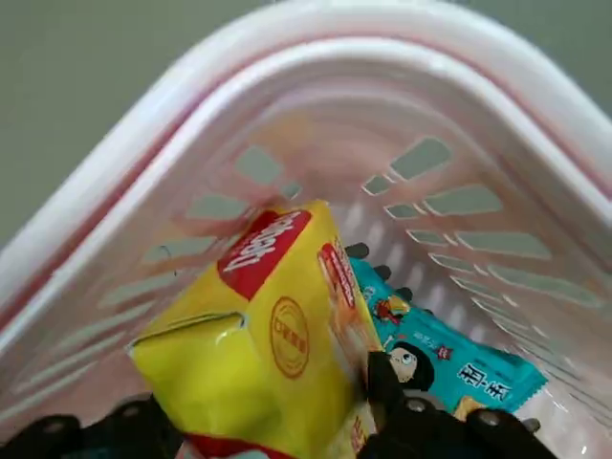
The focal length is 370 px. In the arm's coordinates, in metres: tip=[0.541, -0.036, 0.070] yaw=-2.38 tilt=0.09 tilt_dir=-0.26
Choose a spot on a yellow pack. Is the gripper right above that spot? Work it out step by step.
Yellow pack: pixel (251, 360)
Going straight down, the gripper lands at: (286, 360)
Gap right in the picture ≈ -0.001 m
Gap up in the picture ≈ 0.026 m
Picture right, in the arm's axes = (cos(yaw), sin(yaw)) = (cos(-2.38), sin(-2.38)) = (-0.724, -0.690)
Picture up, in the arm's axes = (-sin(yaw), cos(yaw)) = (0.690, -0.724)
Move = gap right · picture right + gap up · picture up = -0.001 · (-0.724, -0.690) + 0.026 · (0.690, -0.724) = (0.019, -0.018) m
Goal = tip + move = (0.541, -0.036) + (0.019, -0.018) = (0.560, -0.054) m
Length of the move = √(0.019² + (-0.018)²) = 0.026 m
Lined up (within 0.02 m)? 0.026 ≥ 0.02, so no
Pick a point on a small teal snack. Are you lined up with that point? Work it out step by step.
Small teal snack: pixel (436, 360)
Going straight down, the gripper lands at: (286, 360)
Gap right in the picture ≈ 0.070 m
Gap up in the picture ≈ -0.010 m
Picture right, in the arm's axes = (cos(yaw), sin(yaw)) = (cos(-2.38), sin(-2.38)) = (-0.724, -0.690)
Picture up, in the arm's axes = (-sin(yaw), cos(yaw)) = (0.690, -0.724)
Move = gap right · picture right + gap up · picture up = 0.070 · (-0.724, -0.690) + (-0.010) · (0.690, -0.724) = (-0.058, -0.041) m
Goal = tip + move = (0.541, -0.036) + (-0.058, -0.041) = (0.483, -0.077) m
Length of the move = √((-0.058)² + (-0.041)²) = 0.071 m
Lined up (within 0.02 m)? 0.071 ≥ 0.02, so no
